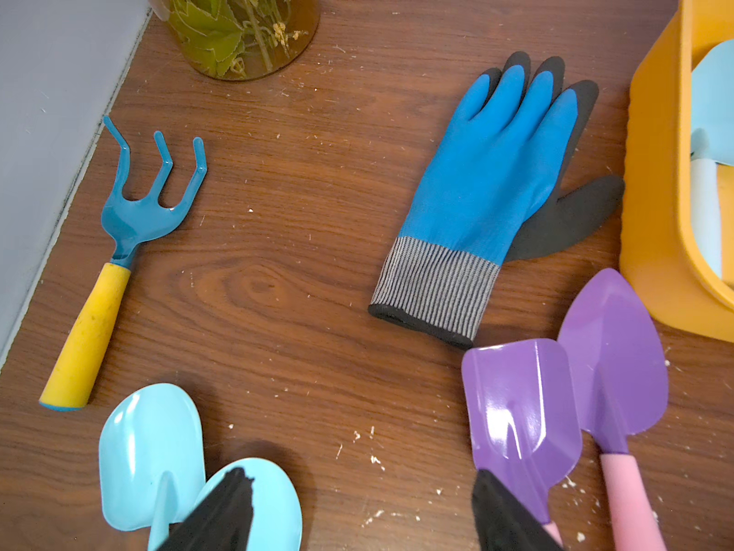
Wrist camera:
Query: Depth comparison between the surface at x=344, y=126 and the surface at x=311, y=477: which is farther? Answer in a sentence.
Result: Of the surface at x=344, y=126 and the surface at x=311, y=477, the camera is farther from the surface at x=344, y=126.
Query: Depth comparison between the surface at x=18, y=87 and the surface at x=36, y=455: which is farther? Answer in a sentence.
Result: Of the surface at x=18, y=87 and the surface at x=36, y=455, the camera is farther from the surface at x=18, y=87.
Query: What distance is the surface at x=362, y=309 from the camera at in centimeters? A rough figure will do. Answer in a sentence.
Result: The depth at the surface at x=362, y=309 is 24 cm.
